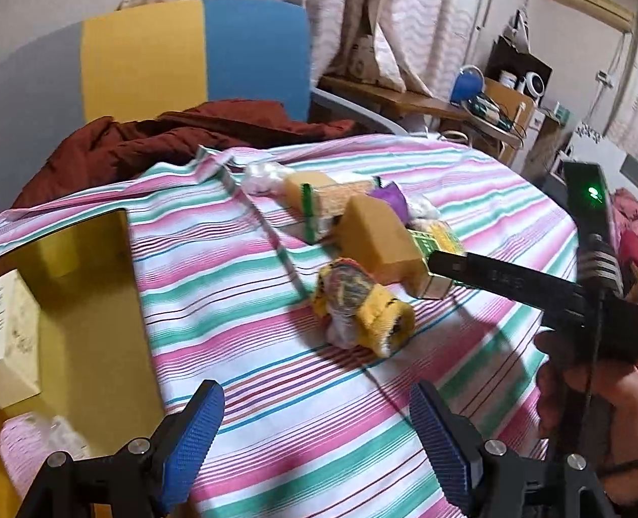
farther from camera (the surface at (x=291, y=359) vs the surface at (x=309, y=187)) = The surface at (x=309, y=187).
closer one (the surface at (x=376, y=334), the surface at (x=552, y=206)) = The surface at (x=376, y=334).
depth at the surface at (x=485, y=185) = 56.3 cm.
camera-to-surface at (x=373, y=312) distance = 19.8 cm.
lens-to-surface at (x=85, y=231) distance = 22.5 cm.
real distance the surface at (x=373, y=312) to the surface at (x=485, y=185) = 51.5 cm.
